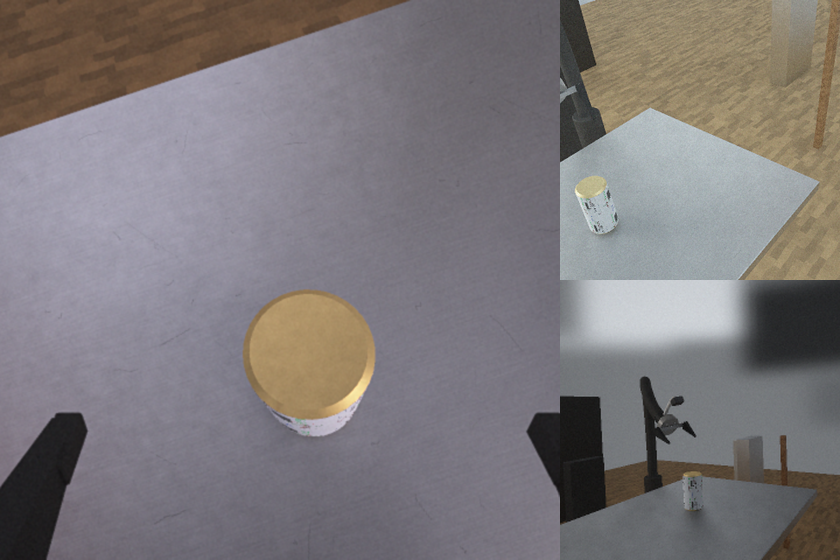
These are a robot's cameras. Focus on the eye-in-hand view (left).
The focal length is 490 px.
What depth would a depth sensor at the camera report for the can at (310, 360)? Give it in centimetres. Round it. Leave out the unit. 24
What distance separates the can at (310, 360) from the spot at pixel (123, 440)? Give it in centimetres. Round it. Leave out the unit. 19
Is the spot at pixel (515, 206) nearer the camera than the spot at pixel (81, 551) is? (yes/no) no
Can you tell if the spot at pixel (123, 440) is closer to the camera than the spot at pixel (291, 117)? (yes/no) yes
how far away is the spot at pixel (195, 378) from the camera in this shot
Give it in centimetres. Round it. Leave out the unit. 37
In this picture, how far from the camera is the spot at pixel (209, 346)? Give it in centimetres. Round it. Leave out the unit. 37
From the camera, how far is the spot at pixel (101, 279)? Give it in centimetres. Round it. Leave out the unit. 40
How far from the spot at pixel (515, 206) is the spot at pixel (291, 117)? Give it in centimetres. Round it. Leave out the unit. 20
